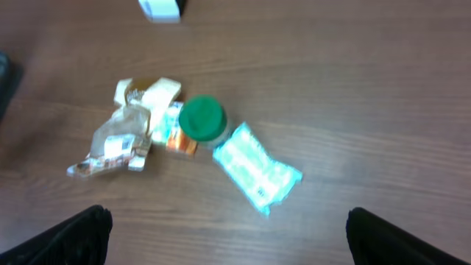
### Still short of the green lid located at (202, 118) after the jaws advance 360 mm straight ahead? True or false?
False.

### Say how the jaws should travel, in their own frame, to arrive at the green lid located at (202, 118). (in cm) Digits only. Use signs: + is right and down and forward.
[-4.5, 5.1, 23.7]

